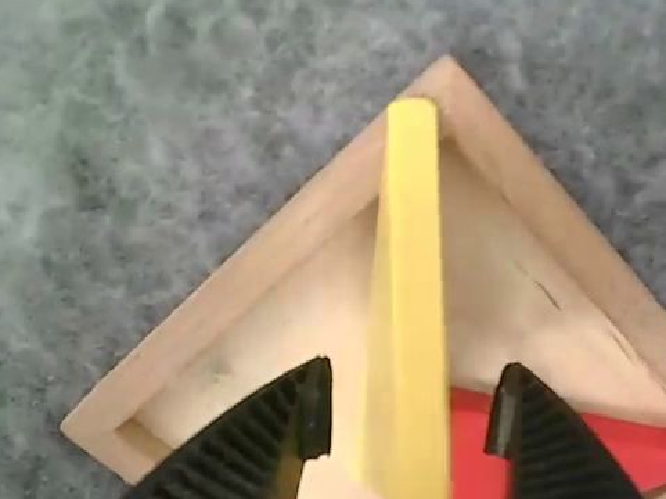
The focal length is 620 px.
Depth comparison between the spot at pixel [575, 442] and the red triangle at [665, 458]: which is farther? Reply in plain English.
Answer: Looking at the spot at pixel [575, 442] and the red triangle at [665, 458], the one further back is the red triangle at [665, 458].
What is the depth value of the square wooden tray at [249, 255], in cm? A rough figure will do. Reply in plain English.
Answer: The camera is separated from the square wooden tray at [249, 255] by 13 centimetres.
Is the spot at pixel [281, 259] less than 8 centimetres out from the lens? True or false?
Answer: false
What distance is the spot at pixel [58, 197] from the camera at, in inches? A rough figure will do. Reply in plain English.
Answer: The estimated depth of the spot at pixel [58, 197] from the camera is 5 inches.
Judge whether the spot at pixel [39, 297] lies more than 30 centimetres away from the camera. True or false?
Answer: false
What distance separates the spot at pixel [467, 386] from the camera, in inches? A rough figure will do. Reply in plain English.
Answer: From the viewpoint of this photo, the spot at pixel [467, 386] is 6 inches away.
